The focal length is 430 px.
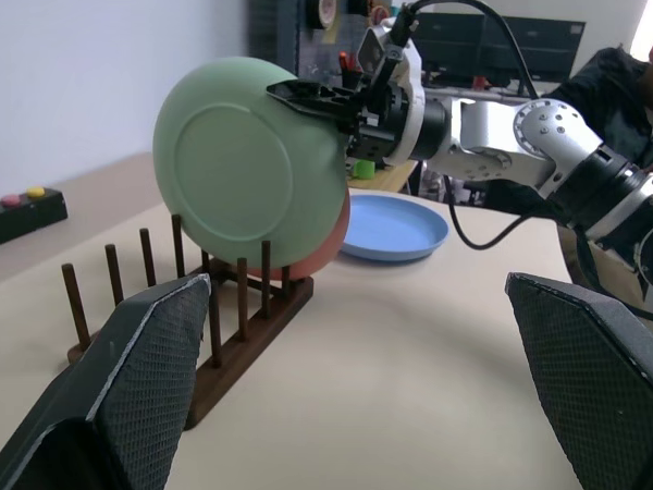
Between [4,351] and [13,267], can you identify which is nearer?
[4,351]

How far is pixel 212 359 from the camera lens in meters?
0.333

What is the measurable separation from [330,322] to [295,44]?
869mm

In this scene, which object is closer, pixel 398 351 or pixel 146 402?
pixel 146 402

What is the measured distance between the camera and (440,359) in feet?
1.249

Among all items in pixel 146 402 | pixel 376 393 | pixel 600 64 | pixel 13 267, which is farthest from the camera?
pixel 600 64

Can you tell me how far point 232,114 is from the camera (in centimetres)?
34.7

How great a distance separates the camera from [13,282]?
446 mm

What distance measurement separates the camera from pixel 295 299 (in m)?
0.427

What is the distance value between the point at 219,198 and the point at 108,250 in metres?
0.101

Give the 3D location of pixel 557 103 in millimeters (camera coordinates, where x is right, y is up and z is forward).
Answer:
(188, 115, 350)

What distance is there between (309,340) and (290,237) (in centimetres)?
9.7

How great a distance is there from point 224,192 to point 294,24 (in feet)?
2.743

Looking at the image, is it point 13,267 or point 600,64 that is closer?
point 13,267

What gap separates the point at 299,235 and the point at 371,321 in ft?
0.393

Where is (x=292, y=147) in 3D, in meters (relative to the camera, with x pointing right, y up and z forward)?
(-0.028, 0.078, 0.345)

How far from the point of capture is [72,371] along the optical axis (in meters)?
0.062

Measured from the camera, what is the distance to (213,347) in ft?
1.083

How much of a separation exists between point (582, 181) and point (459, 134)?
0.328ft

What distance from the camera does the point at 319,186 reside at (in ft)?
1.172

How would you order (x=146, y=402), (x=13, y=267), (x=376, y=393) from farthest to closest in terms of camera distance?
(x=13, y=267) → (x=376, y=393) → (x=146, y=402)

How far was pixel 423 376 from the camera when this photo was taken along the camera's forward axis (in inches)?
14.19

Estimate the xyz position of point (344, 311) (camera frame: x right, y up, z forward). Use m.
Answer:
(0.018, -0.069, 0.440)
